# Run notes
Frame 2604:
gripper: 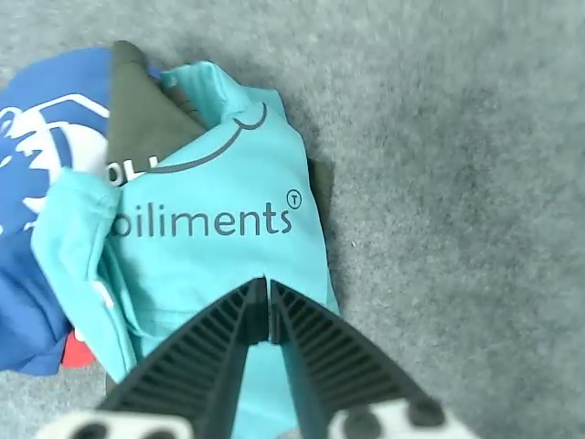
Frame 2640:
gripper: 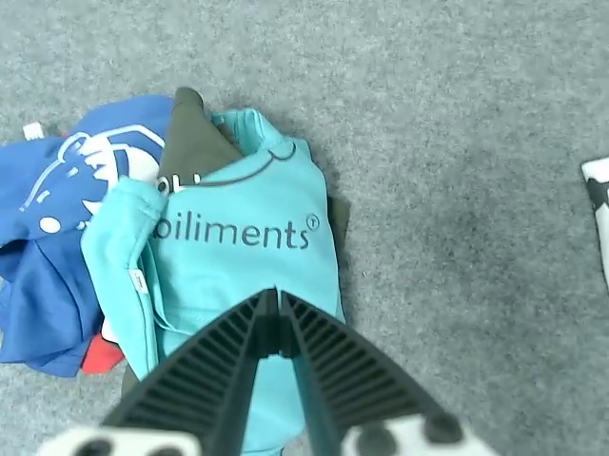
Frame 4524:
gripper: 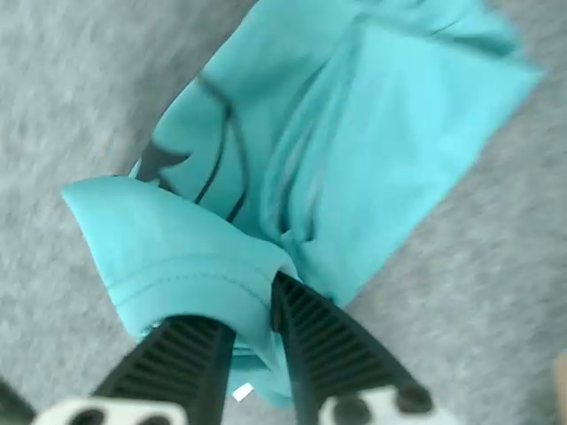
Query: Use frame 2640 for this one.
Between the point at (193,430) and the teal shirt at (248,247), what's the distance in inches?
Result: roughly 7.7 inches
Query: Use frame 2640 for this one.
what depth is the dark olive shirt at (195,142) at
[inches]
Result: About 10.9 inches from the camera.
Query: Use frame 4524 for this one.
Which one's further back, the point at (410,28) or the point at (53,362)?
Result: Probably the point at (53,362).
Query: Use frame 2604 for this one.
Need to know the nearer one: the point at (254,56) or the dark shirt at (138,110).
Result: The dark shirt at (138,110).
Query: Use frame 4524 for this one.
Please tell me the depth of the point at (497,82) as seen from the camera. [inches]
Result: It's roughly 6.9 inches from the lens.
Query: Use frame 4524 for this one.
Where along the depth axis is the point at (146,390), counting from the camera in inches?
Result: About 3.2 inches from the camera.
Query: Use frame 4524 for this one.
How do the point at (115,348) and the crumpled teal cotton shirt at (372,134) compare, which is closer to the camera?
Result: The nearer one is the crumpled teal cotton shirt at (372,134).
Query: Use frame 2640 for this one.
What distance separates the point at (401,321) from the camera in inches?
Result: 12.1 inches, roughly.
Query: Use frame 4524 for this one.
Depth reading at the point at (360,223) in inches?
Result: The point at (360,223) sits about 7.9 inches away.
